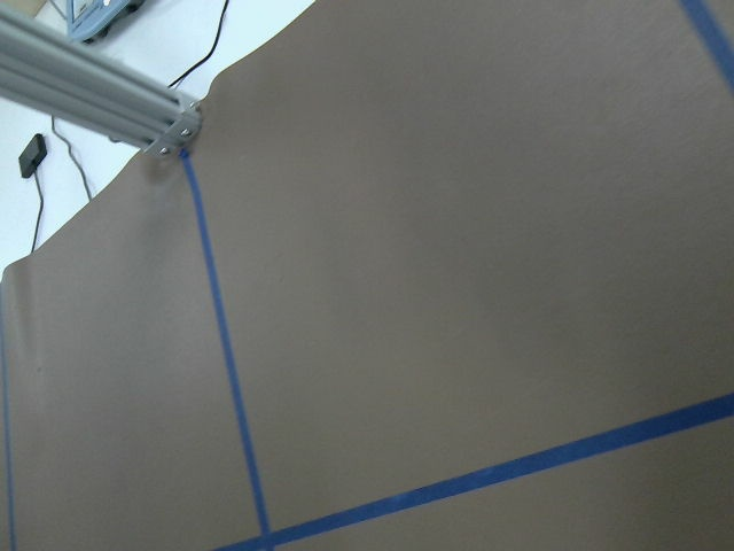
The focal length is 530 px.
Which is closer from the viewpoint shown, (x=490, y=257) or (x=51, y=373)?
(x=490, y=257)

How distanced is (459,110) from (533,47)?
0.060 metres

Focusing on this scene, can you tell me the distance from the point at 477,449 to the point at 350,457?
0.097 meters

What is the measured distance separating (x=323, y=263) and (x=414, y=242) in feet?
0.262

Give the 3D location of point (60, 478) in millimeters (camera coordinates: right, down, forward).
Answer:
(-335, 223, 574)

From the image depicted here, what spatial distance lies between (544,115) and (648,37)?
6.9 centimetres

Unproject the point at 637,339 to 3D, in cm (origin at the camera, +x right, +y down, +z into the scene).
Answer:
(14.7, 3.6, 28.9)

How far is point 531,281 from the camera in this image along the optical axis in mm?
324

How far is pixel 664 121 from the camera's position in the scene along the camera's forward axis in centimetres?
29.5

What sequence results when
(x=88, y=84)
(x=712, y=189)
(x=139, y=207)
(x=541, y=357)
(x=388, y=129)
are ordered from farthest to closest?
(x=139, y=207), (x=88, y=84), (x=388, y=129), (x=541, y=357), (x=712, y=189)

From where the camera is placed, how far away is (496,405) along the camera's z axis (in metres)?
0.326

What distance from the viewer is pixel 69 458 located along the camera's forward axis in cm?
57.0

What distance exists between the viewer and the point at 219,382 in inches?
18.10

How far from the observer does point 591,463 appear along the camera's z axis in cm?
29.3

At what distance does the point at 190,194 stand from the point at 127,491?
0.293 metres

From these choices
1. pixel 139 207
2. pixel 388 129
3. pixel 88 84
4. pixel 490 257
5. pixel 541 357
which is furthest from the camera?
pixel 139 207

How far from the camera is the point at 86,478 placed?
0.548 m

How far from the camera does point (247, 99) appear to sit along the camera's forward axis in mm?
485

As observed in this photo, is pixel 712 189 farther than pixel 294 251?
No

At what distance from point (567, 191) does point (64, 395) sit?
56.4 centimetres

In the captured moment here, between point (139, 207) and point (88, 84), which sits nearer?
point (88, 84)

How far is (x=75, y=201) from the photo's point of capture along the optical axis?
0.833 m

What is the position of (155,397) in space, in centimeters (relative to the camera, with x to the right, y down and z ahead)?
(-20.2, 11.8, 50.4)
